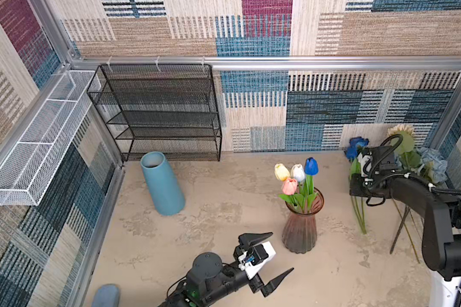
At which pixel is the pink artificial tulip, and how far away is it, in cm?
(290, 186), 74.2 cm
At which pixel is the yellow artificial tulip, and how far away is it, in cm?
(279, 170), 76.9 cm
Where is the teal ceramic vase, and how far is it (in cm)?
(168, 199), 100.6 cm
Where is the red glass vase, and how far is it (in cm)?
(299, 233), 102.0 cm
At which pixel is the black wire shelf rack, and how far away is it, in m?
(170, 111), 1.130 m
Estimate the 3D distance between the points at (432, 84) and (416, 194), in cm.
58.2
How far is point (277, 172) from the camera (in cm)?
77.2
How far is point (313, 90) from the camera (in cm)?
108.6
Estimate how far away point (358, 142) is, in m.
1.216
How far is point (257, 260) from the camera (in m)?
0.630
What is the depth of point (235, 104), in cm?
111.8
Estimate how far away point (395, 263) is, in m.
0.958
